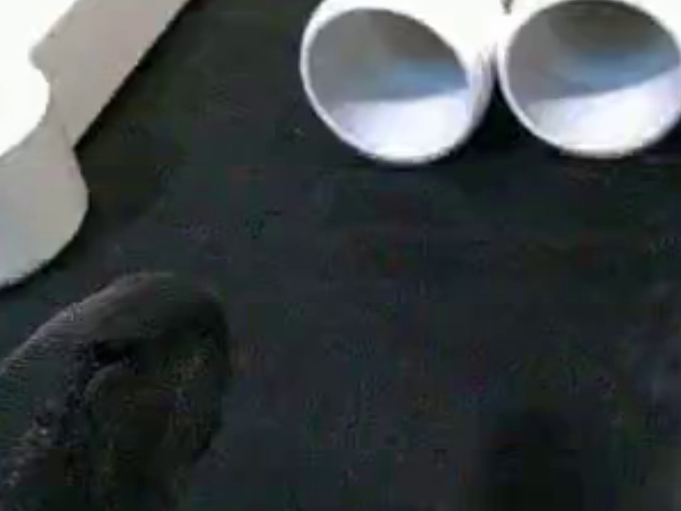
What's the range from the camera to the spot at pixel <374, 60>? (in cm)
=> Approx. 25.8 centimeters
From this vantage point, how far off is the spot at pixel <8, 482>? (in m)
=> Approx. 0.068 meters
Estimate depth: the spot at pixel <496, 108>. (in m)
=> Approx. 0.264 meters
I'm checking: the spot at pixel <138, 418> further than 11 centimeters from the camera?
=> No
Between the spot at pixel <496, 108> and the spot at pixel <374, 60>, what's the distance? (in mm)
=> Approx. 39 millimeters
